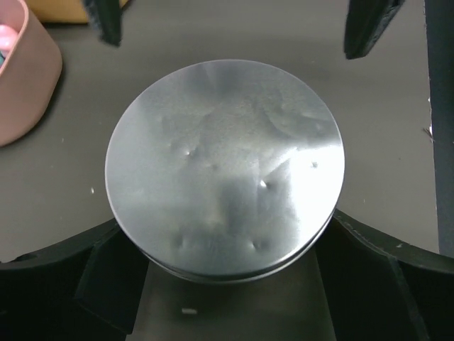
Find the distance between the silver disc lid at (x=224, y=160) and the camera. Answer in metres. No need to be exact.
0.09 metres
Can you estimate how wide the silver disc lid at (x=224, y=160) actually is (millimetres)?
79 millimetres
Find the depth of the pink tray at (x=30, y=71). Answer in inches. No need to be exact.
7 inches
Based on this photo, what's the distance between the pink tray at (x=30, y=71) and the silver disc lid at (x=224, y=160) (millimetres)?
155 millimetres
